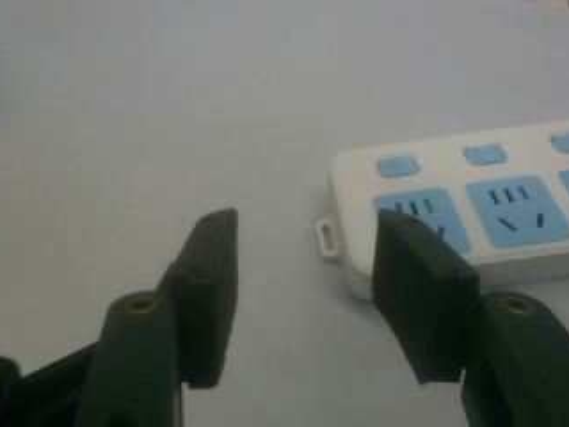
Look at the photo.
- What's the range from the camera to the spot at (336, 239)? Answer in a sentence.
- It's roughly 18.3 cm from the lens.
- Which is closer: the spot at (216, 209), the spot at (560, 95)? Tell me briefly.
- the spot at (216, 209)
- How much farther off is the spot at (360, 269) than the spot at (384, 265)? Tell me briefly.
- 6.4 cm farther.
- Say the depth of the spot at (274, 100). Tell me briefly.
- 26.3 cm or so.
